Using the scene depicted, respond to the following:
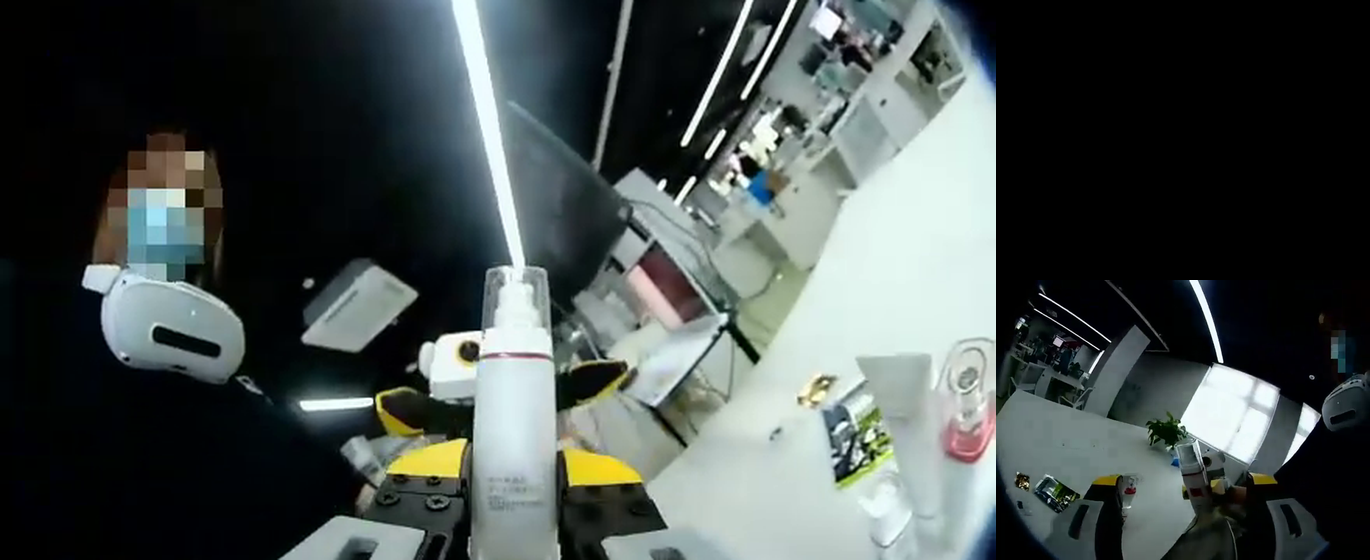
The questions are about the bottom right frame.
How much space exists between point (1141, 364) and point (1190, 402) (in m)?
2.170

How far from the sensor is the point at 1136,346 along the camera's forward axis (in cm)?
254.5

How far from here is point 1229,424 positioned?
239.7cm

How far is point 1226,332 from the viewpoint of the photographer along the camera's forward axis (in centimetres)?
181.4

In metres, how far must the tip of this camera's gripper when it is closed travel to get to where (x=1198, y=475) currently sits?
0.027

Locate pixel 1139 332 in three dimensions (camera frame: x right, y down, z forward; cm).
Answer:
(-114.4, -217.7, 236.3)

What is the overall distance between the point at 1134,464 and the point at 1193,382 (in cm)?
249.3

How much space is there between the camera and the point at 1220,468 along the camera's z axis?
26.2 cm

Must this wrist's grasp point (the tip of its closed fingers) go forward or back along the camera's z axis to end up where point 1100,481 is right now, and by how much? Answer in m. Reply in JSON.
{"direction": "back", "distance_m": 0.053}

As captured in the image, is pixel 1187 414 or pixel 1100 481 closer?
pixel 1100 481

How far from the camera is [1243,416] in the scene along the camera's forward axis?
2320 millimetres

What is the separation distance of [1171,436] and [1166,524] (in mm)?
783

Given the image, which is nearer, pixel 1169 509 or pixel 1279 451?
pixel 1169 509

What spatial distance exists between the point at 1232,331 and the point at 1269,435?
2088 mm

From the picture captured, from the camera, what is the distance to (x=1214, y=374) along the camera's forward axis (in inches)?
105.96

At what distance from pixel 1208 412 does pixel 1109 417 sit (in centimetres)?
305.7

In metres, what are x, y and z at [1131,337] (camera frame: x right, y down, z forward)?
(-1.302, -1.976, 2.288)

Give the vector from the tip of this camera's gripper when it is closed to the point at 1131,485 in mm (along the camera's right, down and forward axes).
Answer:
(-143, 128, 152)

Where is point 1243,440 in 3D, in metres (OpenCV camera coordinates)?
(1.151, 0.398, 2.241)

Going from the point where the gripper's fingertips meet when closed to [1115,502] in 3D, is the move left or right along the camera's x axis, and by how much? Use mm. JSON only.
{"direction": "left", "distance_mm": 44}

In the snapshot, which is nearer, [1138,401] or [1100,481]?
[1100,481]

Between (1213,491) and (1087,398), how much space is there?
10.109 ft

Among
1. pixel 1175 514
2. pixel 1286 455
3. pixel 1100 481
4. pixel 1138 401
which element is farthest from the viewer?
pixel 1138 401

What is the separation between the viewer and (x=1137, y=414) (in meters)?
3.117

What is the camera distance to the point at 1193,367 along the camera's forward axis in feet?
9.461

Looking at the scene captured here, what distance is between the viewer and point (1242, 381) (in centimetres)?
243.9

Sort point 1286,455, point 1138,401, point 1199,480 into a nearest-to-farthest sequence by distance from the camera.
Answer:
point 1199,480, point 1286,455, point 1138,401
